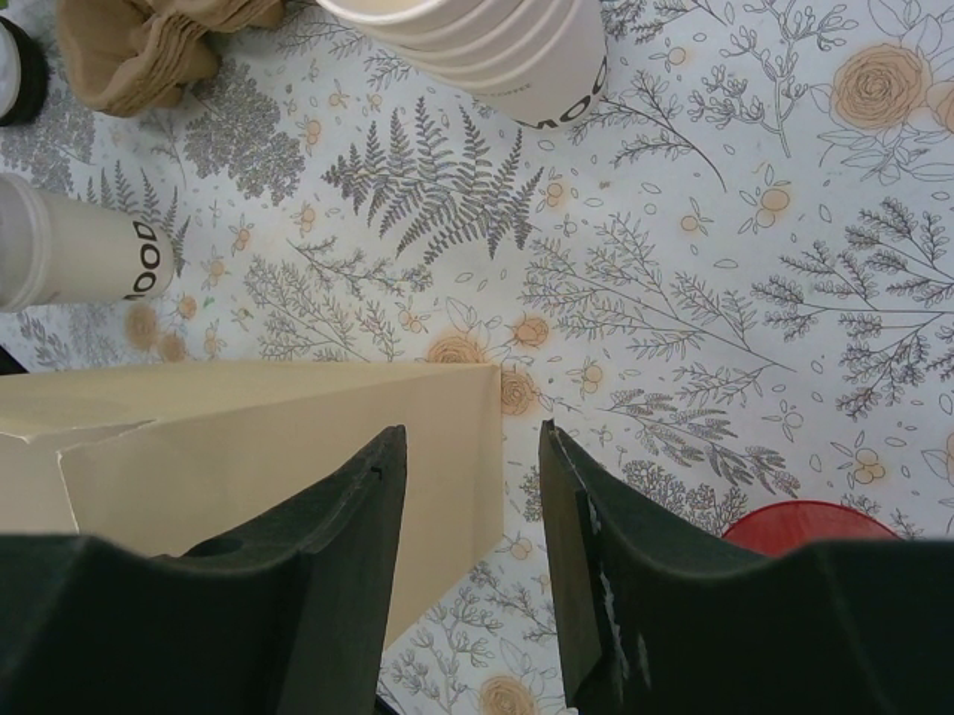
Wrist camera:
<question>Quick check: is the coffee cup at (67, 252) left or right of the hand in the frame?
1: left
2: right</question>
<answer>1</answer>
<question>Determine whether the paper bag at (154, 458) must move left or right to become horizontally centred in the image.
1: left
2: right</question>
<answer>2</answer>
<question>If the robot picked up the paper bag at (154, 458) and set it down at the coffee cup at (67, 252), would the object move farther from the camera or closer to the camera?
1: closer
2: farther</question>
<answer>2</answer>
